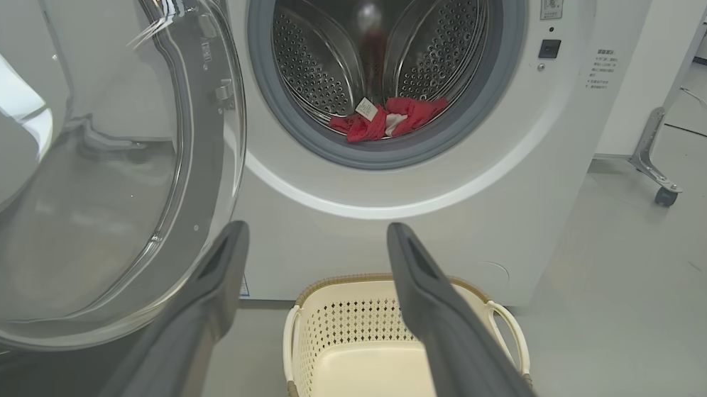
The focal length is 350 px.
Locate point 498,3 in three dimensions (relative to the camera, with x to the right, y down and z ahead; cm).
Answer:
(16.4, -22.0, 38.9)

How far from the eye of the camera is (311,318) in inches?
20.44

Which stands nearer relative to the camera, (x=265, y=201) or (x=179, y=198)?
(x=179, y=198)

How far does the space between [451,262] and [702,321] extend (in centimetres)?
49.9

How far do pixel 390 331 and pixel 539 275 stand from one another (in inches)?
10.26

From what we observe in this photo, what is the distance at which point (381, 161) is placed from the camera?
1.628ft

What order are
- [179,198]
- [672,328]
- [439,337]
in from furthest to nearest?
[672,328]
[179,198]
[439,337]

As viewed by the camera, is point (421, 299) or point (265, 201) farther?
point (265, 201)

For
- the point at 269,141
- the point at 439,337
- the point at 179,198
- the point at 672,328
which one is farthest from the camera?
the point at 672,328

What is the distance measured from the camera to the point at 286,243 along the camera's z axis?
0.561 meters

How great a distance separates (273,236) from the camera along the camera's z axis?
552mm

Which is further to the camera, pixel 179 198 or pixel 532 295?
pixel 532 295

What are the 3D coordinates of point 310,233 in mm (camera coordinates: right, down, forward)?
(-68, 56, 549)

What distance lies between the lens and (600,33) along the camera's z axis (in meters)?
0.387

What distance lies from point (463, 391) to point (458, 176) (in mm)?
463

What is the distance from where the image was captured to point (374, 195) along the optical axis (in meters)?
0.524

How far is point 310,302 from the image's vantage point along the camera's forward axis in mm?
507

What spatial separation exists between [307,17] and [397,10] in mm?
174

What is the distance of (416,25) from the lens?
0.664m

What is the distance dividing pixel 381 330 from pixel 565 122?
39.9 centimetres

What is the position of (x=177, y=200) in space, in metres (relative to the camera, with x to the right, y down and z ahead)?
(-0.169, 0.004, 0.323)

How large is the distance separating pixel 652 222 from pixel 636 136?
0.295 meters

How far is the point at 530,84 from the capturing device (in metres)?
0.437
